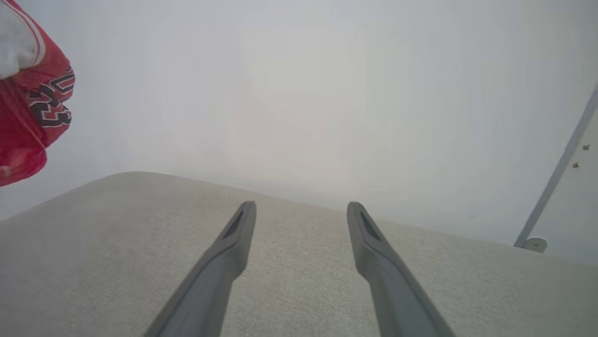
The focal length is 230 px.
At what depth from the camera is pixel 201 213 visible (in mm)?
400

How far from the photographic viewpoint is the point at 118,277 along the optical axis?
276 millimetres

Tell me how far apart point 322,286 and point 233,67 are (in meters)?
0.48

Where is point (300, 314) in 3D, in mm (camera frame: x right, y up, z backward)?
(1, -151, -236)

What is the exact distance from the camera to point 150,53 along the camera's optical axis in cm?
58.5

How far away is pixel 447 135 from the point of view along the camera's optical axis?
1.439 feet

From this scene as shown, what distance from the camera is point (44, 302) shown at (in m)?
0.25

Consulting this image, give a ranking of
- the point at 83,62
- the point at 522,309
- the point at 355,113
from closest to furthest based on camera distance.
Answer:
the point at 522,309, the point at 355,113, the point at 83,62

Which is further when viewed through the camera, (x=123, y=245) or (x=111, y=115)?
(x=111, y=115)

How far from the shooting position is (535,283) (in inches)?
10.76

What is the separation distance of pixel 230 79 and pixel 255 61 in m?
0.08

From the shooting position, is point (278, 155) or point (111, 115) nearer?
point (278, 155)

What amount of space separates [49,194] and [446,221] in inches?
49.11

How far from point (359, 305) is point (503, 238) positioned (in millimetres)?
429

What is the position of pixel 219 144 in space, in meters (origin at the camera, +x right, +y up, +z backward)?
(-0.214, 0.061, -0.628)

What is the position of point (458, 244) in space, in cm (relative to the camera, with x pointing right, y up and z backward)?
(24.2, -11.6, -34.9)

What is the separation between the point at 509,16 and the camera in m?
0.34

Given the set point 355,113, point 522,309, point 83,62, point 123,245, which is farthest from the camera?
point 83,62

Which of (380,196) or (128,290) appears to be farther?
(380,196)

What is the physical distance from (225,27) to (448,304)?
0.60 meters

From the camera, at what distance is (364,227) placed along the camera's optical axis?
87mm

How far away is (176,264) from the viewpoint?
0.967 feet

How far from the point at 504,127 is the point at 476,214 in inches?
7.15
